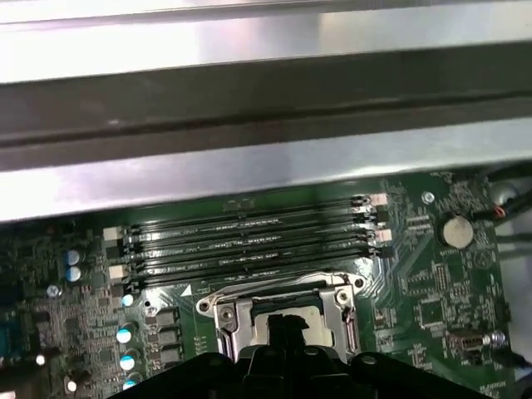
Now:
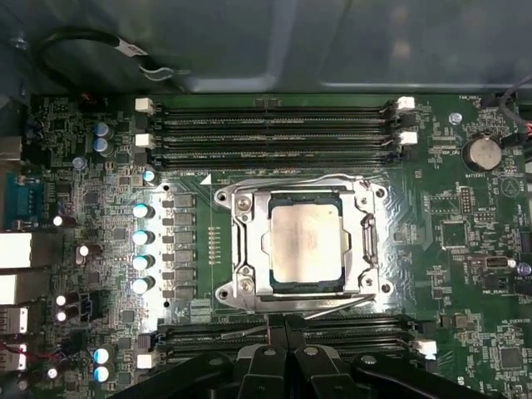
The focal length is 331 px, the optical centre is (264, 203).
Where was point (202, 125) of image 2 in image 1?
[176, 235]
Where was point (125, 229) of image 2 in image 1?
[110, 350]
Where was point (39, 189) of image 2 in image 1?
[16, 324]
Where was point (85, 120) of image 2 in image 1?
[53, 243]
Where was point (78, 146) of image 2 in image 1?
[50, 273]
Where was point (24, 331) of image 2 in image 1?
out of view
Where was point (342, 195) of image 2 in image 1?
[322, 294]
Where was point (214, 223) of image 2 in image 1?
[200, 333]
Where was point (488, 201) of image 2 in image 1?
[462, 275]
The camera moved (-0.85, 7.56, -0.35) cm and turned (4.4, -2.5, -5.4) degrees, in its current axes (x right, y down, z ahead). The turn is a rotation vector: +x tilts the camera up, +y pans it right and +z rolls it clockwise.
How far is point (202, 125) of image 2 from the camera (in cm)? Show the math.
Same point in image 1: (176, 235)
Lens distortion: small
Corrected for the turn = (176, 235) rotated by (-4.4, 2.5, 5.4) degrees = (187, 253)
Disparity in y = 253 - 125 = 128 px
Pixels from centre = 253 - 203 = 50 px
Depth = (focal length * move down - pixels from centre * move ahead) / disparity = (331 * 7.56 - 50 * (-0.35)) / 128 = (2502.36 - (-17.5)) / 128 = 2519.86 / 128 = 19.7 cm
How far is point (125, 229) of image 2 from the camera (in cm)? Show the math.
Same point in image 1: (110, 350)
Lens distortion: small
Corrected for the turn = (110, 350) rotated by (-4.4, 2.5, 5.4) degrees = (108, 363)
Disparity in y = 363 - 229 = 134 px
Pixels from centre = 363 - 203 = 160 px
Depth = (focal length * move down - pixels from centre * move ahead) / disparity = (331 * 7.56 - 160 * (-0.35)) / 134 = (2502.36 - (-56)) / 134 = 2558.36 / 134 = 19.1 cm
